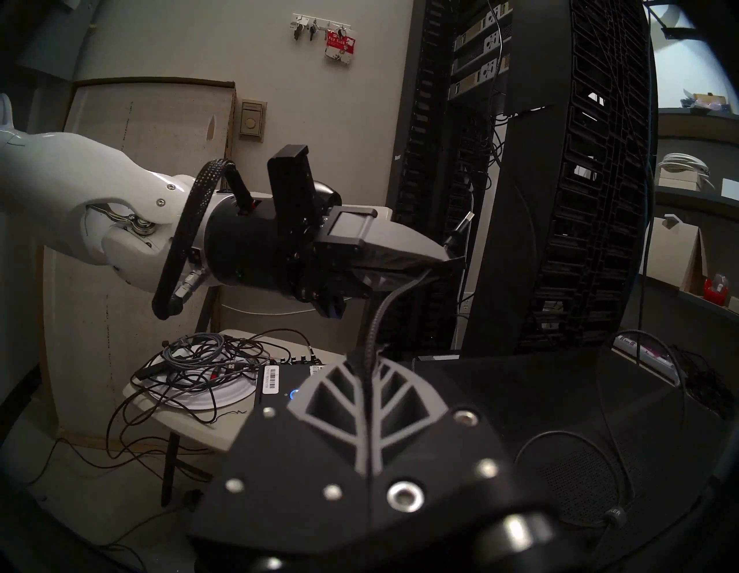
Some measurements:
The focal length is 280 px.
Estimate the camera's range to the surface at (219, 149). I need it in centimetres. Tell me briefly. The camera is separated from the surface at (219, 149) by 82.9 centimetres.
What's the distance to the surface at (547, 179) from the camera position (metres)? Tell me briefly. The camera sees the surface at (547, 179) at a depth of 0.400 metres.
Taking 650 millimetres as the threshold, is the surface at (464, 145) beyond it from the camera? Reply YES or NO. YES
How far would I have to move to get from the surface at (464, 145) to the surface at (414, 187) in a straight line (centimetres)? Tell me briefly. From the surface at (464, 145) to the surface at (414, 187) it is 24.8 centimetres.
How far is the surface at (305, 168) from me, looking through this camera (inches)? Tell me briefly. From where the picture was taken, the surface at (305, 168) is about 6.2 inches away.
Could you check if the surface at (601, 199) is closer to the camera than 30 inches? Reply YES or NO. YES
